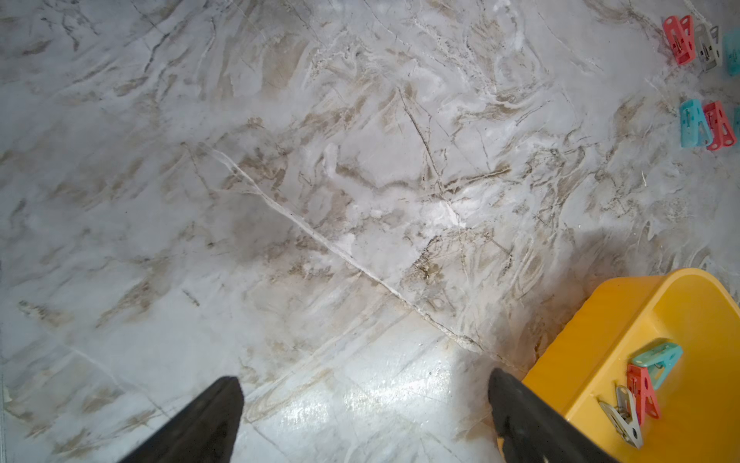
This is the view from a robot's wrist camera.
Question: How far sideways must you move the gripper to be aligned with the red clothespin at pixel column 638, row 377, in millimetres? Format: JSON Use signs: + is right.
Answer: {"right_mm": 280}

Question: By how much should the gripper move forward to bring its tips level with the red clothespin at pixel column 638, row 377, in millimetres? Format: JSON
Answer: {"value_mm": 117}

